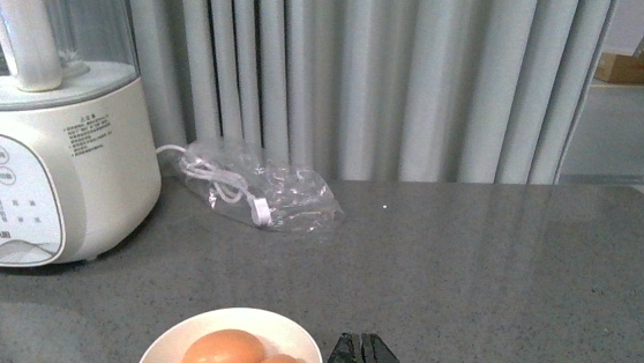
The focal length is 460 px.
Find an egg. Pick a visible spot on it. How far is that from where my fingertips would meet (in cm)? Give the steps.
Where the fingertips would meet: pixel (347, 347), depth ≈ 10.0 cm
Egg: pixel (219, 362), depth ≈ 30.8 cm
Forward = object depth - fingertip depth = 30.8 - 10.0 = 20.8 cm
Right of the fingertips ≈ -6.9 cm
Down from the fingertips ≈ 5.7 cm
Total distance = √(forward² + right² + down²) = √(20.8² + (-6.9)² + 5.7²) = 22.6 cm
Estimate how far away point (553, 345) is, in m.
0.378
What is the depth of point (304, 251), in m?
0.504
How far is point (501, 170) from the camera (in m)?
0.677
